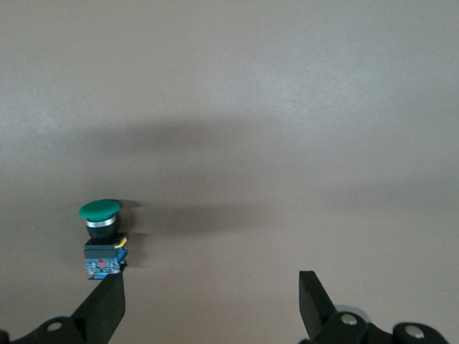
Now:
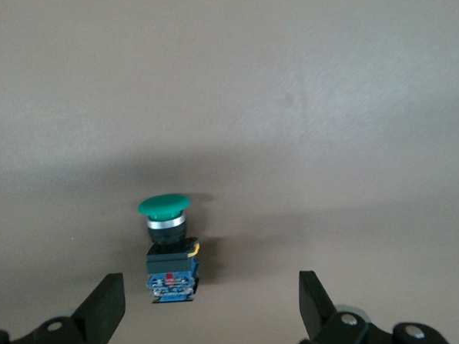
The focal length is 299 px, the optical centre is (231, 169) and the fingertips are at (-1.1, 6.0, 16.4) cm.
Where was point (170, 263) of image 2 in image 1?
[101, 252]
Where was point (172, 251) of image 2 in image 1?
[103, 243]
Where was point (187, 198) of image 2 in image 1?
[118, 205]
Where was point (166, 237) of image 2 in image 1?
[99, 233]
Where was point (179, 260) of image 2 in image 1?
[108, 250]
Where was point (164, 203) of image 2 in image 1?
[98, 209]
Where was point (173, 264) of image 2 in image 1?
[104, 252]
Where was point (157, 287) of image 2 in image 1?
[92, 268]
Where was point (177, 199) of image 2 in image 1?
[109, 206]
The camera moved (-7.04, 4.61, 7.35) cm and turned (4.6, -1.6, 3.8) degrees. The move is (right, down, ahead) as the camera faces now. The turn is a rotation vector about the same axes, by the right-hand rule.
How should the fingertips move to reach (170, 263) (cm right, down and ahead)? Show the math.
In image 1: (101, 252)
Lens distortion: small
Without the rotation = (101, 252) rotated by (-4.6, 1.6, -3.8) degrees = (114, 286)
Shift in x = 114 − 170 = -56 px
Pixels from centre = 114 − 231 = -117 px
Depth = (focal length × move right − pixels from centre × move ahead) ÷ shift = (299 × (-7.04) − (-117) × 7.35) ÷ (-56) = (-2104.96 − (-859.95)) ÷ (-56) = -1245.01 ÷ (-56) = 22.2 cm
Right of the camera ≈ -4.5 cm
Down from the camera ≈ 7.1 cm
Offset = (right, down, depth) − fingertips = (-4.5, 7.1, 22.2) − (-1.1, 6.0, 16.4) = (-3.4, 1.1, 5.8) cm
Between the fingers? no
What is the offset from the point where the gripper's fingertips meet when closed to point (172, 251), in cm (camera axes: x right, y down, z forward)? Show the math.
In image 1: (103, 243)
Lens distortion: small
Without the rotation = (103, 243) rotated by (-4.6, 1.6, -3.8) degrees = (116, 276)
Shift in x = 116 − 172 = -56 px
Pixels from centre = 116 − 231 = -115 px
Depth = (focal length × move right − pixels from centre × move ahead) ÷ shift = (299 × (-7.04) − (-115) × 7.35) ÷ (-56) = (-2104.96 − (-845.25)) ÷ (-56) = -1259.71 ÷ (-56) = 22.5 cm
Right of the camera = (x − centre x) × depth ÷ focal length = (172 − 231) × 22.5 ÷ 299 = -4.4 cm
Down from the camera = (y − centre y) × depth ÷ focal length = (251 − 169) × 22.5 ÷ 299 = 6.2 cm
Offset = (right, down, depth) − fingertips = (-4.4, 6.2, 22.5) − (-1.1, 6.0, 16.4) = (-3.3, 0.2, 6.1) cm
Between the fingers? no
